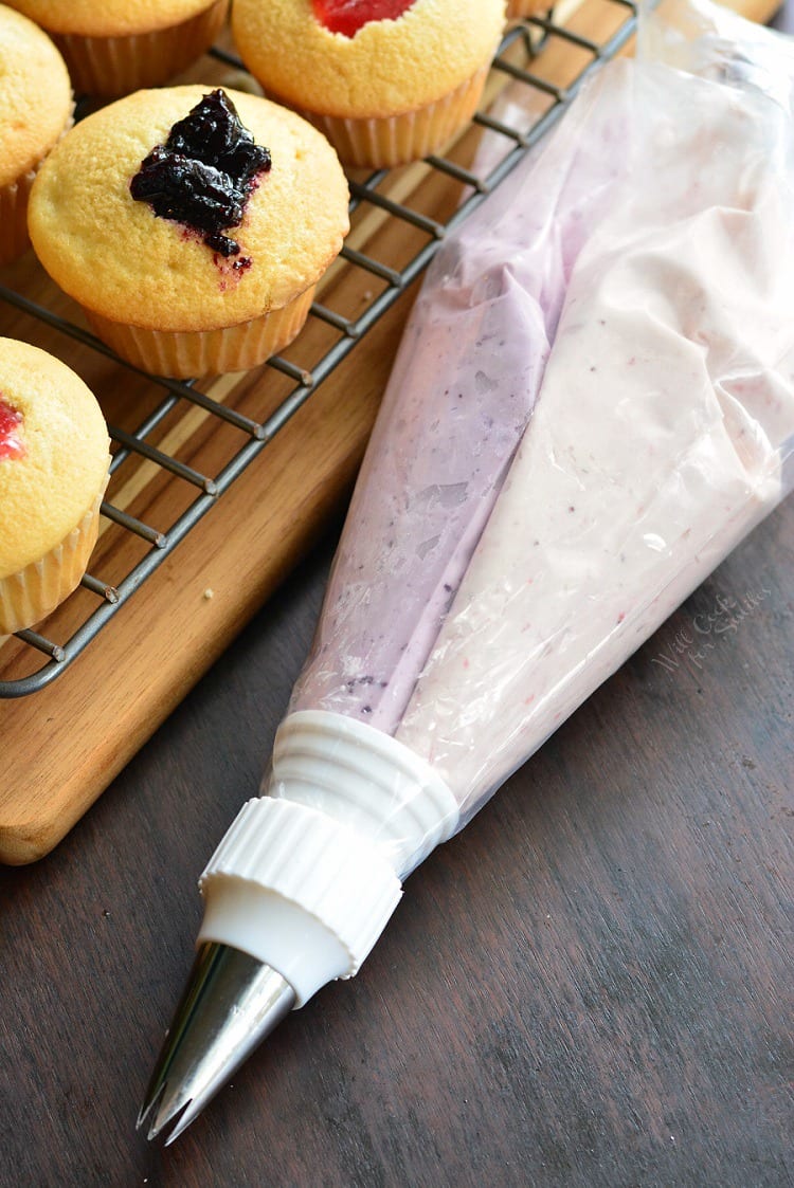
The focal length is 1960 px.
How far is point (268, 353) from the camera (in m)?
0.462
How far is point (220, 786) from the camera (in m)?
0.428
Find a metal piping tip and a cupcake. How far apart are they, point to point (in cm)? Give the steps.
Metal piping tip: at (213, 1034), depth ≈ 37.4 cm
Cupcake: at (191, 224), depth ≈ 43.3 cm
Gap in the image plane ≈ 16.6 cm
Depth gap = 43.3 − 37.4 = 5.9 cm
Straight-line distance = √(gap in the image plane² + depth gap²) = √(16.6² + 5.9²) = 17.6 cm
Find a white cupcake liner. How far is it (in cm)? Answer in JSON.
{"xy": [205, 342], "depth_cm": 44.3}
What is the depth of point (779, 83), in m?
0.461
